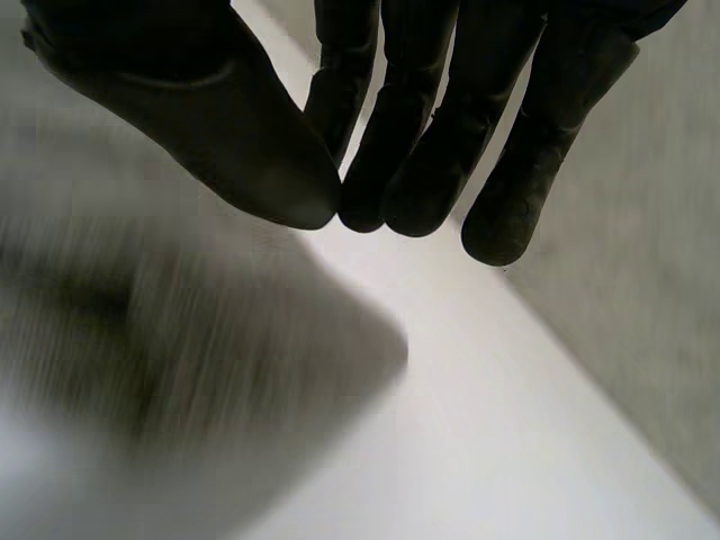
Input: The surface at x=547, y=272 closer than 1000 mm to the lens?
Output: Yes.
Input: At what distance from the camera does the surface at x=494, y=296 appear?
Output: The depth of the surface at x=494, y=296 is 565 mm.
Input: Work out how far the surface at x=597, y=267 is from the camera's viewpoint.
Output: The surface at x=597, y=267 sits 576 mm from the camera.
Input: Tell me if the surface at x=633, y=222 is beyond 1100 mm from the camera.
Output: No.
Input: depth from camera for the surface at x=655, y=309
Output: Along the camera's viewing axis, the surface at x=655, y=309 is 545 mm out.
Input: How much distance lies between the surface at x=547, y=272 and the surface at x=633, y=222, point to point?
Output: The straight-line distance between the surface at x=547, y=272 and the surface at x=633, y=222 is 122 mm.
